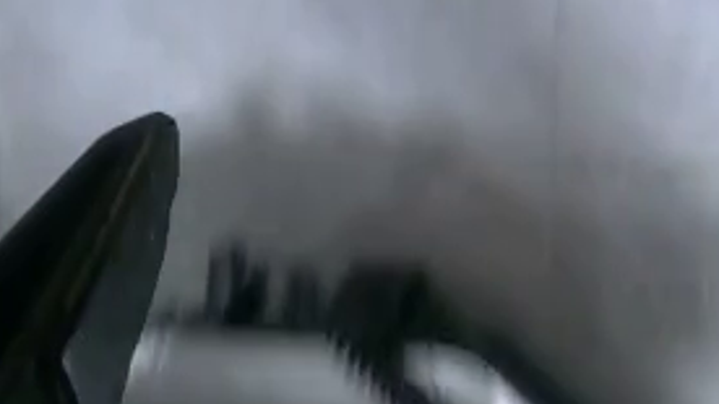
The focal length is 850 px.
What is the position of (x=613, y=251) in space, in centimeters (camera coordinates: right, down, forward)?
(21.1, 4.0, 69.0)

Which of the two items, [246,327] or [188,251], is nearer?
[246,327]

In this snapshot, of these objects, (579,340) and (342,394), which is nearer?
(342,394)

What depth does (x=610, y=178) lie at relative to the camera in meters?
0.679

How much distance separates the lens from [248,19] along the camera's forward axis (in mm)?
771

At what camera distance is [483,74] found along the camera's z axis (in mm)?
702

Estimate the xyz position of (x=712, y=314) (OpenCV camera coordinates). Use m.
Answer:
(0.286, 0.091, 0.670)

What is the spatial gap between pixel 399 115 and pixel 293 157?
0.110 m

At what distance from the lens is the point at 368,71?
0.739 meters

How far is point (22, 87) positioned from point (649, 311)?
2.071 ft

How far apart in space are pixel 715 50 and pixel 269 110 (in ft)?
1.266

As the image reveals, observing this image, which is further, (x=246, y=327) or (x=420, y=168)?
(x=420, y=168)

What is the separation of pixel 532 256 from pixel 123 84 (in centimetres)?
41.8

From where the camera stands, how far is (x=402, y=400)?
510 mm

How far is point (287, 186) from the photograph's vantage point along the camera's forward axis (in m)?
0.788

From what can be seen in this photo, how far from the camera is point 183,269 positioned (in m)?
0.835

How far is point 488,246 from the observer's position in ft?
2.394

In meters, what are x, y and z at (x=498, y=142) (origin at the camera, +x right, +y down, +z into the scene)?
(0.118, -0.051, 0.708)

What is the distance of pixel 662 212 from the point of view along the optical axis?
66.9 centimetres

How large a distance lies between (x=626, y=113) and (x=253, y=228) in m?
0.355

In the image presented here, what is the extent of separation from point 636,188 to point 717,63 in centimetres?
11.7
